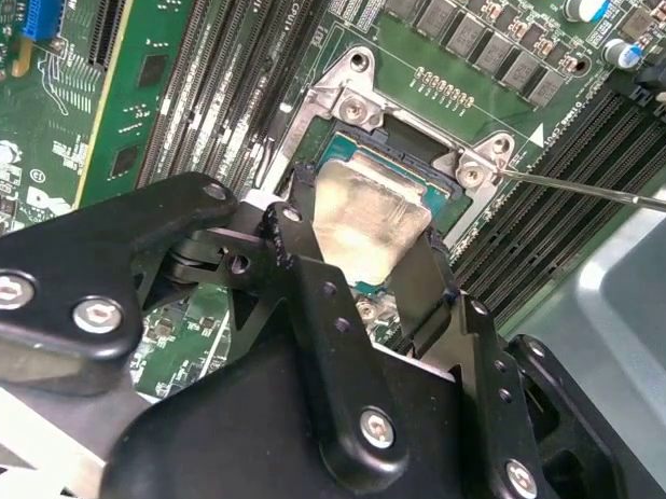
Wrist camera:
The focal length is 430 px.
So is the point at <551, 402> further from the camera than 3 inches, would you say?
Answer: yes
Out of the point at <278, 106> and the point at <564, 378>, which one is the farther away?
Answer: point at <278, 106>
Check whether the distance from the camera to the point at <484, 29> is below 8 inches.
Answer: yes
Need to know the nearer one: the point at <514, 154> or the point at <42, 33>.
Answer: point at <42, 33>
What's the camera's distance to the point at <664, 459>? I need it in inches. Leave out the unit.
Answer: 4.8
So how far is the point at <484, 29> from the point at <551, 402>? I need it in inches. Leave out the unit.
Answer: 4.0
How far does the point at <664, 459> sit from the point at <278, 106>? I need it in inches. Leave out the unit.
Answer: 6.2
Give the 3D distance separating the point at <514, 154> and the point at <42, 33>. I need it in inches. Leave out the unit.
Answer: 5.9
